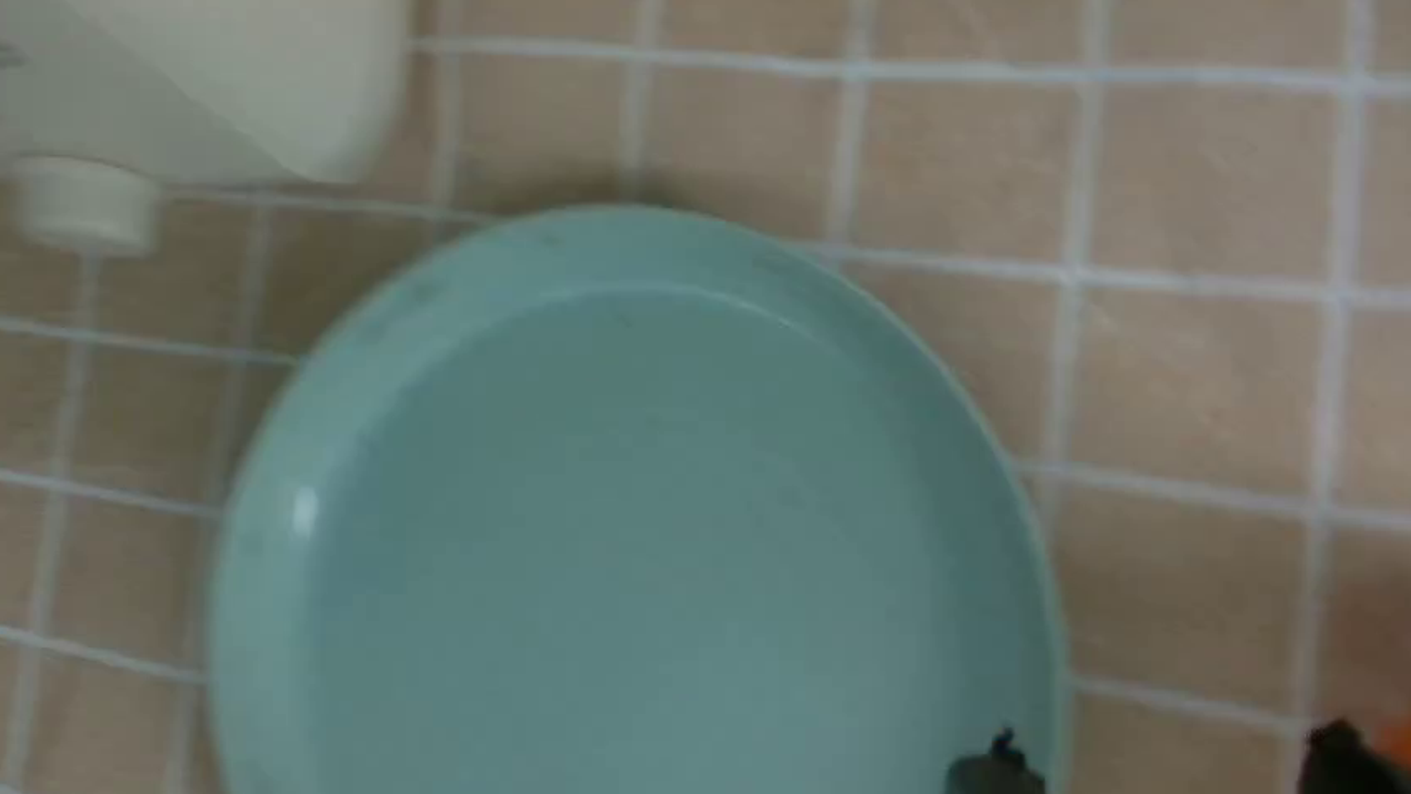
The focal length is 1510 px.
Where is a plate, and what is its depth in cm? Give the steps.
Position in the image: (639, 610)
Opposite edges: (212, 640), (1060, 640)
Apparent size = 1060 − 212 = 848 px
True size ≈ 18.9 cm
Distance from the camera = focal length × true size / apparent size = 1510 × 18.9 / 848 = 33.7 cm
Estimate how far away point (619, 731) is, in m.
0.332
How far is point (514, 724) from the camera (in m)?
0.340
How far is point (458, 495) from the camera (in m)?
0.351
